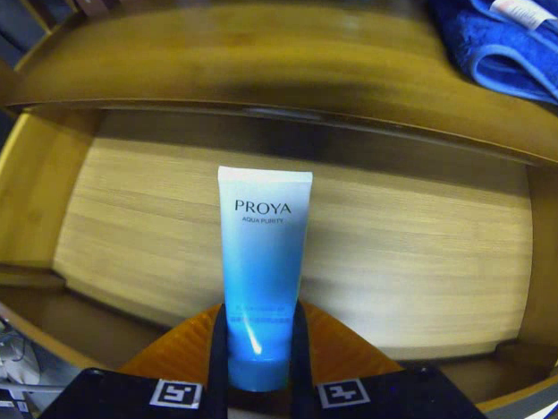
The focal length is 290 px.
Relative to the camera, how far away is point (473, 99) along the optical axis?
134 mm

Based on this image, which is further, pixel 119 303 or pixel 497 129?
pixel 119 303

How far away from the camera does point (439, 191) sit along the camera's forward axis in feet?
0.753

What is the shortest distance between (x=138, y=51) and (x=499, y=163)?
1.130ft

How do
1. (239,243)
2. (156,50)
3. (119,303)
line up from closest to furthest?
(239,243)
(156,50)
(119,303)

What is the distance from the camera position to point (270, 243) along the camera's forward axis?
0.370 ft

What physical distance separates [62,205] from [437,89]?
359mm

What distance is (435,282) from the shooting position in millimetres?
206

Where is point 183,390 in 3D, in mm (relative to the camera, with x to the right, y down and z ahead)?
(-25, 57, 62)

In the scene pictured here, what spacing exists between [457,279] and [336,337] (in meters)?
0.158

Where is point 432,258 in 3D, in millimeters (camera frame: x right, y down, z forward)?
(124, 46, 212)

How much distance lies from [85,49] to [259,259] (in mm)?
255

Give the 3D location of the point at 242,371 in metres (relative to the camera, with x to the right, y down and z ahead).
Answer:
(-0.016, 0.091, 0.121)

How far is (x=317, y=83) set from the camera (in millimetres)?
145

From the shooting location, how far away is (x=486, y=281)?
0.652 ft

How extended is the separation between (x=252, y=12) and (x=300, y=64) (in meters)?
0.086

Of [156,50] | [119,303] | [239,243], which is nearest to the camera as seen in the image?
[239,243]

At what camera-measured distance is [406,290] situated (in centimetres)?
20.9

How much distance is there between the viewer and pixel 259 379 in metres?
0.120

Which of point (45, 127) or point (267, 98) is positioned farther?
point (45, 127)

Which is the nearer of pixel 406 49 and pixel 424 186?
pixel 406 49

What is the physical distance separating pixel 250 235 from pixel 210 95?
95 mm

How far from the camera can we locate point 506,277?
7.72 inches
